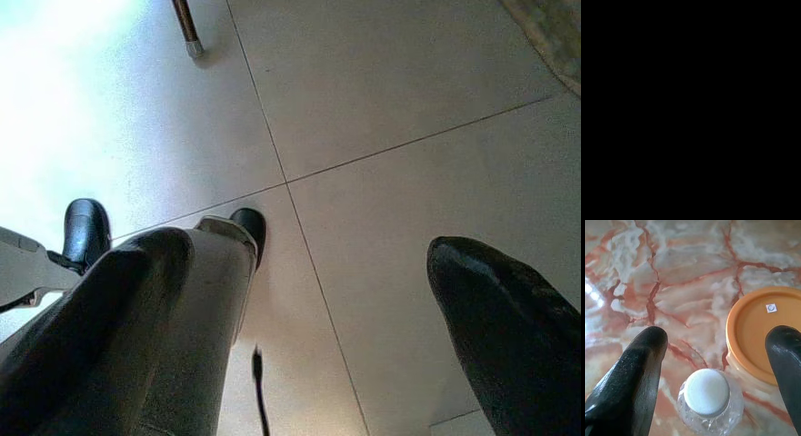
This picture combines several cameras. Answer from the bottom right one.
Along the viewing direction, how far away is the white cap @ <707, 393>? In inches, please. 4.8 in
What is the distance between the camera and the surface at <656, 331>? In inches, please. 3.9 in
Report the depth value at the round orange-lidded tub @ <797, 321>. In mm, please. 229 mm
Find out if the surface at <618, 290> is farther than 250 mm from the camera yes
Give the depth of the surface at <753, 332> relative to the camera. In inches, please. 9.1 in
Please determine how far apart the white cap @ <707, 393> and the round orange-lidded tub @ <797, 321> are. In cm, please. 16.5 cm
